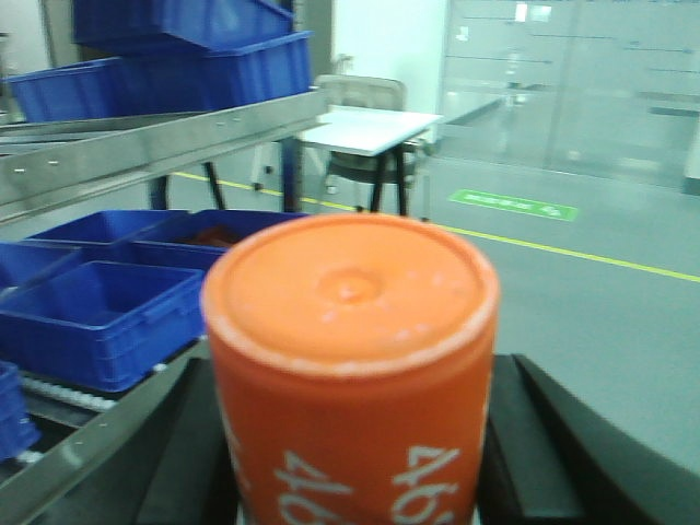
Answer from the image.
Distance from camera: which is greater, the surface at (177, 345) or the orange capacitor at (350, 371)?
the surface at (177, 345)
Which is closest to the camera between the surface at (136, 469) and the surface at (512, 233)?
the surface at (136, 469)
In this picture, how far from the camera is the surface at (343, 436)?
7.2cm
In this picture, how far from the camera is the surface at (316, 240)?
9.3cm
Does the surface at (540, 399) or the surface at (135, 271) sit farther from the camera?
the surface at (135, 271)
